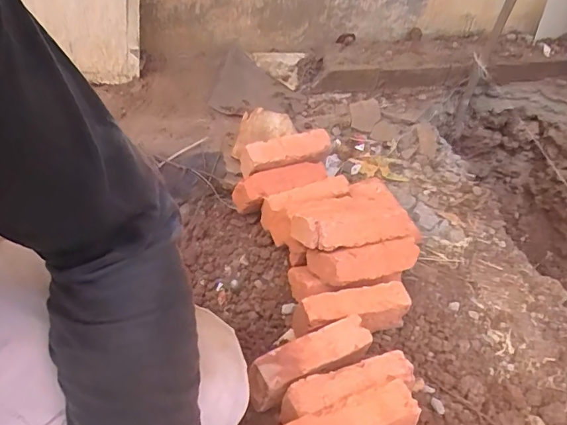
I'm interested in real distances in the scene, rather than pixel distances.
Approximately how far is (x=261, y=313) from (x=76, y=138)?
516 millimetres

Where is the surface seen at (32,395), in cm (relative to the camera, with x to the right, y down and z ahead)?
(-16.9, 12.3, 31.9)

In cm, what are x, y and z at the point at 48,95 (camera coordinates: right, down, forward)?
(-12.0, -6.0, 24.2)

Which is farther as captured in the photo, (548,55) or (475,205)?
(548,55)

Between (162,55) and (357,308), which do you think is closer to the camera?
(357,308)

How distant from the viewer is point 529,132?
114.4 centimetres

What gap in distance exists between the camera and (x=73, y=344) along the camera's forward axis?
0.292 metres

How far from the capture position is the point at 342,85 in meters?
0.991

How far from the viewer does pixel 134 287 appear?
11.34 inches

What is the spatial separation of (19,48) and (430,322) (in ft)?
2.181

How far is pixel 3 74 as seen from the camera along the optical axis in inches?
8.87

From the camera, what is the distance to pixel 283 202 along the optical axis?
29.75 inches

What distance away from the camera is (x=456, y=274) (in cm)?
80.3

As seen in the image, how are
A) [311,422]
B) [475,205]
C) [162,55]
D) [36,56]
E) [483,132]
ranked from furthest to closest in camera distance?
[483,132] → [162,55] → [475,205] → [311,422] → [36,56]

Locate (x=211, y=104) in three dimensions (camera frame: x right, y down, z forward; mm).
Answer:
(-143, -215, 947)

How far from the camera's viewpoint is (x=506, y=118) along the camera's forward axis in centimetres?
114.4

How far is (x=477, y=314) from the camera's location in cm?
75.2

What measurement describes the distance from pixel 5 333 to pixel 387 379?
39.0cm

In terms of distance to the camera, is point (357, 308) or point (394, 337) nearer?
point (357, 308)

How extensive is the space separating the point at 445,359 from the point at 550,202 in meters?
0.687

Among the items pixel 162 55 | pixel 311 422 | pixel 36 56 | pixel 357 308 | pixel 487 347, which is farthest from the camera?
pixel 162 55

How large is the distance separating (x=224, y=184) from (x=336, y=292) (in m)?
0.307

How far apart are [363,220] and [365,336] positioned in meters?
0.155
